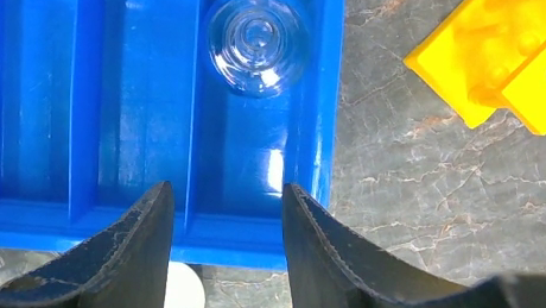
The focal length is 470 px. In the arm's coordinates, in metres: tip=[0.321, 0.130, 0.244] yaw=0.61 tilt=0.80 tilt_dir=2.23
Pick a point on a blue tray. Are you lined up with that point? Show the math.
Blue tray: at (36, 80)
Spot straight below the gripper: (243, 136)
Offset right in the picture ≈ -0.168 m
Offset up in the picture ≈ 0.047 m
Picture right, in the arm's axes = (cos(yaw), sin(yaw)) = (cos(0.61), sin(0.61)) = (0.820, 0.573)
Picture up, in the arm's axes = (-sin(yaw), cos(yaw)) = (-0.573, 0.820)
Move = offset right × picture right + offset up × picture up = -0.168 × (0.820, 0.573) + 0.047 × (-0.573, 0.820) = (-0.165, -0.058) m
Goal = tip + move = (0.321, 0.130) + (-0.165, -0.058) = (0.156, 0.072) m
Length of the move = √((-0.165)² + (-0.058)²) = 0.175 m
Lined up (within 0.02 m)? 0.175 ≥ 0.02, so no
